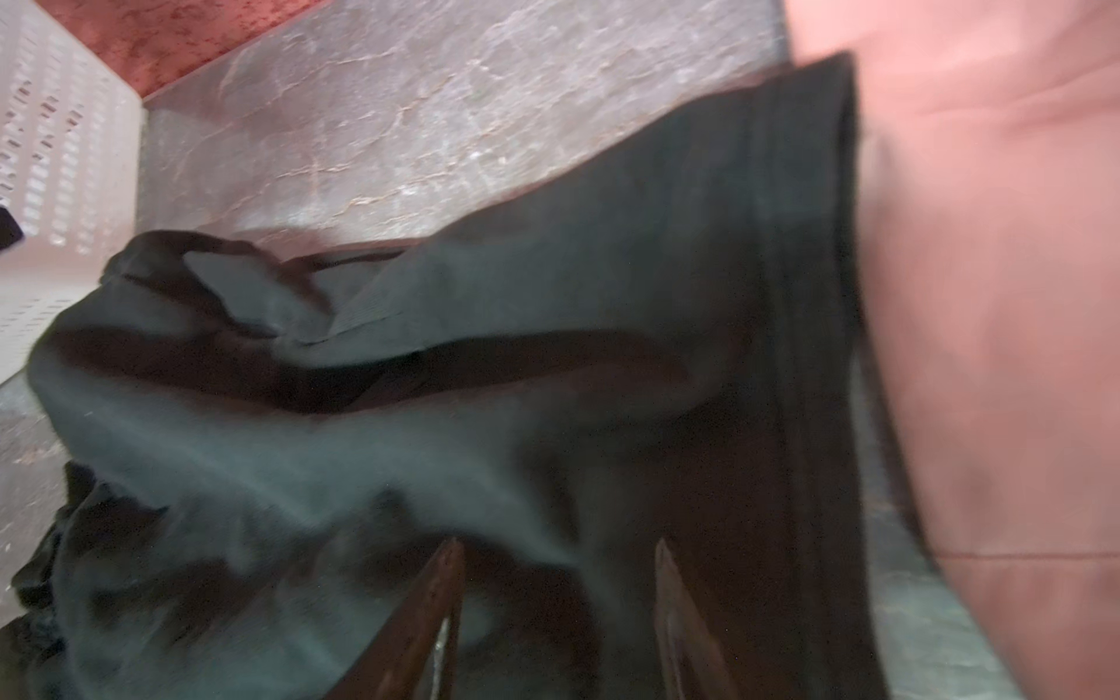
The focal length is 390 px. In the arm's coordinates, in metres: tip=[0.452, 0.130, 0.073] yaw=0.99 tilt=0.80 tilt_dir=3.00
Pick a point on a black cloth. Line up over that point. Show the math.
Black cloth: at (562, 385)
Where the gripper would land: (592, 534)
Offset right in the picture: about -0.005 m
Offset up in the picture: about 0.044 m
Picture right, in the arm's axes = (cos(yaw), sin(yaw)) = (cos(0.99), sin(0.99)) = (0.549, 0.836)
Picture up, in the arm's axes = (-sin(yaw), cos(yaw)) = (-0.836, 0.549)
Move = offset right * picture right + offset up * picture up = -0.005 * (0.549, 0.836) + 0.044 * (-0.836, 0.549) = (-0.040, 0.020) m
Goal = tip + move = (0.452, 0.130) + (-0.040, 0.020) = (0.412, 0.150) m
Length of the move = sqrt((-0.040)^2 + 0.020^2) = 0.045 m
Lined up before the move (within 0.02 m)? 0.045 >= 0.02, so no
